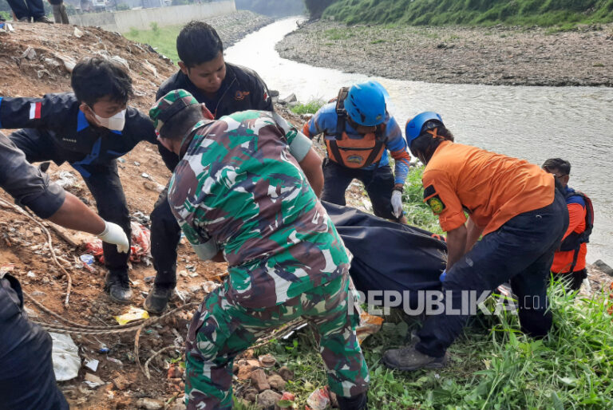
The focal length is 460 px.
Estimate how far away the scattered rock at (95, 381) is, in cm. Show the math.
Opposite edges: (84, 375), (104, 384)
Actual size ~ 10.9 cm
Apparent size = sqrt((104 - 84)**2 + (384 - 375)**2) = 22 px
Depth = focal length * actual size / apparent size = 460 * 10.9 / 22 = 227.9 cm
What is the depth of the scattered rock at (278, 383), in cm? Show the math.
Opposite edges: (268, 382), (286, 382)
Actual size ~ 10.0 cm
Apparent size = 286 - 268 = 18 px
Depth = focal length * actual size / apparent size = 460 * 10.0 / 18 = 255.6 cm
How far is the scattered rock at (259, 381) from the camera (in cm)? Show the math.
Opposite edges: (255, 369), (262, 391)
Actual size ~ 12.7 cm
Apparent size = sqrt((262 - 255)**2 + (391 - 369)**2) = 23 px
Depth = focal length * actual size / apparent size = 460 * 12.7 / 23 = 254.0 cm
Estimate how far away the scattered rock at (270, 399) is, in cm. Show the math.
Opposite edges: (256, 399), (280, 399)
Actual size ~ 12.3 cm
Apparent size = 280 - 256 = 24 px
Depth = focal length * actual size / apparent size = 460 * 12.3 / 24 = 235.8 cm
